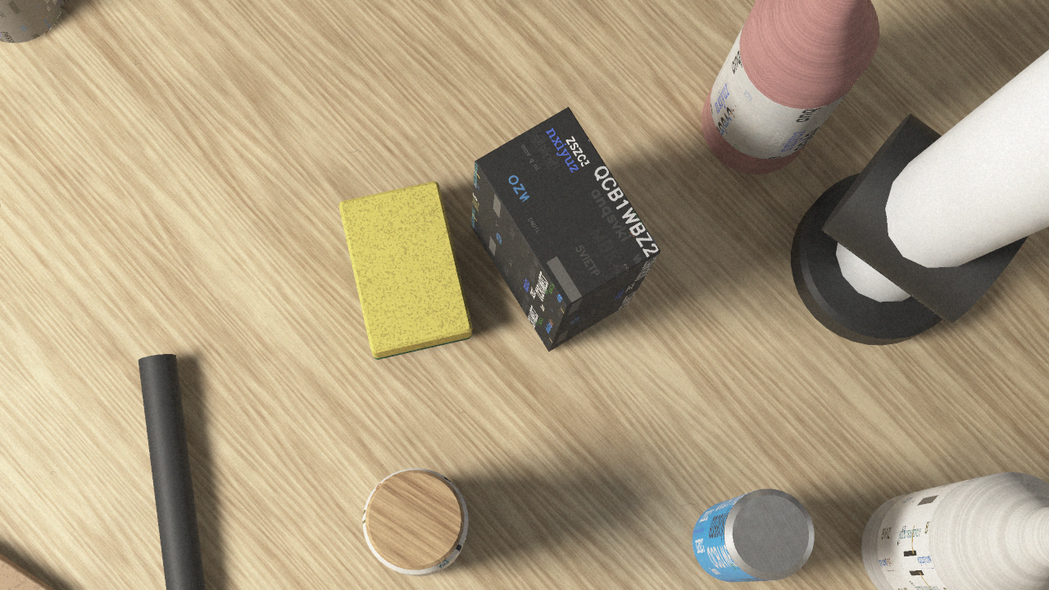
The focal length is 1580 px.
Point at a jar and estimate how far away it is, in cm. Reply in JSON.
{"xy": [415, 522], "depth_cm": 91.4}
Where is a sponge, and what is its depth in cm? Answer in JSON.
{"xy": [406, 270], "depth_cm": 103.9}
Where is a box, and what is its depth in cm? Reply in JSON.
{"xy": [560, 229], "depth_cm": 90.9}
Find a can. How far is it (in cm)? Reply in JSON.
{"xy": [754, 537], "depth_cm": 91.6}
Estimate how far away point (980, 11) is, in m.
1.126
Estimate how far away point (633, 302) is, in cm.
107.5
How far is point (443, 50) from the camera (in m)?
1.103
